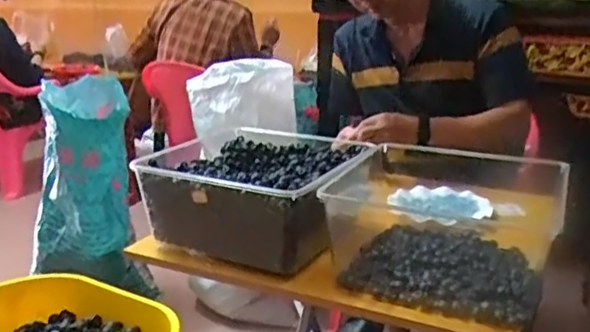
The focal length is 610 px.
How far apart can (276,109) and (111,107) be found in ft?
1.800

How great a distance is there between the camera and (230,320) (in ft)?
5.553

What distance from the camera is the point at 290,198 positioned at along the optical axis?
0.811 meters

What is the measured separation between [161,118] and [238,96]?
93.1cm

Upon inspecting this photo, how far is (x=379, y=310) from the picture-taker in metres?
0.811

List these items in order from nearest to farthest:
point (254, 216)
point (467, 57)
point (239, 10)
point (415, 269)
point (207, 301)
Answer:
point (254, 216)
point (415, 269)
point (467, 57)
point (207, 301)
point (239, 10)

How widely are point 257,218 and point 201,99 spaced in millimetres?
840

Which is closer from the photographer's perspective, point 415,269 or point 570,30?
point 415,269

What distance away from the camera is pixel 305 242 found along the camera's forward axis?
856 mm

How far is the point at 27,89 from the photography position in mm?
2607

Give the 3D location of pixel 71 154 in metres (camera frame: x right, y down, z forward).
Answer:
(-0.574, -0.028, 1.567)

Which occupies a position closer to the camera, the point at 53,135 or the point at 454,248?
the point at 454,248

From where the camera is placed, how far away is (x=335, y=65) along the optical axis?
62.97 inches

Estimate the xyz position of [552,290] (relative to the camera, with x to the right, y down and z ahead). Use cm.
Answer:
(72.9, 35.1, 172.6)

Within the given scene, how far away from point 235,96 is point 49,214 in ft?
2.102

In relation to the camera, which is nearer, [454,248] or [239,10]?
[454,248]

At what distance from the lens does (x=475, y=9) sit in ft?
4.273

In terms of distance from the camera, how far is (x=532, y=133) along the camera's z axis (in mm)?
1419

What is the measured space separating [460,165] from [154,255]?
0.674 metres

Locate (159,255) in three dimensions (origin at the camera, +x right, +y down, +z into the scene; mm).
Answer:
(-214, 141, 961)

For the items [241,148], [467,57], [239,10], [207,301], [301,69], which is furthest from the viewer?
[301,69]

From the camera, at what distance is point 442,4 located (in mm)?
1297

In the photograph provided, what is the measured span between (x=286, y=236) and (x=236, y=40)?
1.373 meters
